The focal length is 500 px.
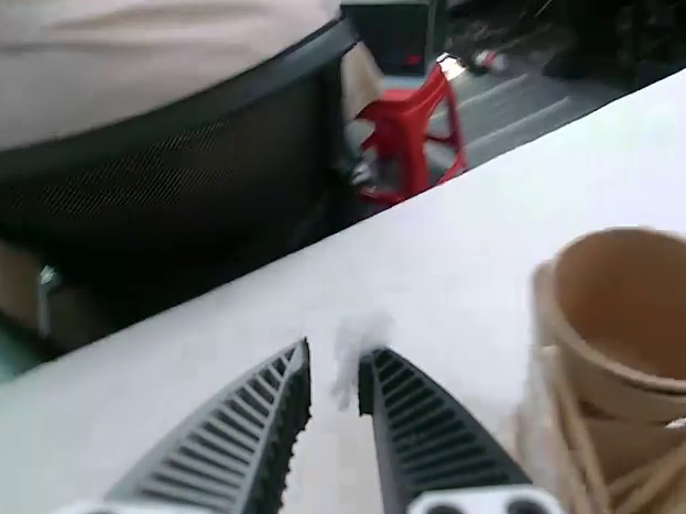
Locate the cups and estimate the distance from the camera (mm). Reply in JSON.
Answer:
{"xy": [620, 324], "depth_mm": 259}

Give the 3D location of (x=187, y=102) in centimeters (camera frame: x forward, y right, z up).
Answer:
(40.7, -12.8, 12.7)

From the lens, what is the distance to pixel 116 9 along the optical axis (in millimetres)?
379

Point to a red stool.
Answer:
[411, 124]

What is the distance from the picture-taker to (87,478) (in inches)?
14.99

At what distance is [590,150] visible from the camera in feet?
1.716

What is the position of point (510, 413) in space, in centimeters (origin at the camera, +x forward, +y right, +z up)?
(37.9, 12.5, -11.7)

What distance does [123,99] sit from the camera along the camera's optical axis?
395 mm

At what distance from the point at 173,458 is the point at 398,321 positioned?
0.352 m

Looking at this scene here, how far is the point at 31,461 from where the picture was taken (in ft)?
1.287

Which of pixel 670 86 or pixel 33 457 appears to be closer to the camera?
pixel 33 457

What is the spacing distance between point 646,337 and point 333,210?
402mm

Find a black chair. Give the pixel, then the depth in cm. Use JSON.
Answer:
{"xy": [186, 179], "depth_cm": 44.7}

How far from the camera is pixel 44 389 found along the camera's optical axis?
427mm

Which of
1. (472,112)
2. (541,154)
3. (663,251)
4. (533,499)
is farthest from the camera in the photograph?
(472,112)

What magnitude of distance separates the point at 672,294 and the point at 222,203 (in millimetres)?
379

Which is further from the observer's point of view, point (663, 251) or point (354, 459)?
point (354, 459)

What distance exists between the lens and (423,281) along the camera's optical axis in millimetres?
450

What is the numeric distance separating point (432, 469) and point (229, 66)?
0.405 meters

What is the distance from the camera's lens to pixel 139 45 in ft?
1.285
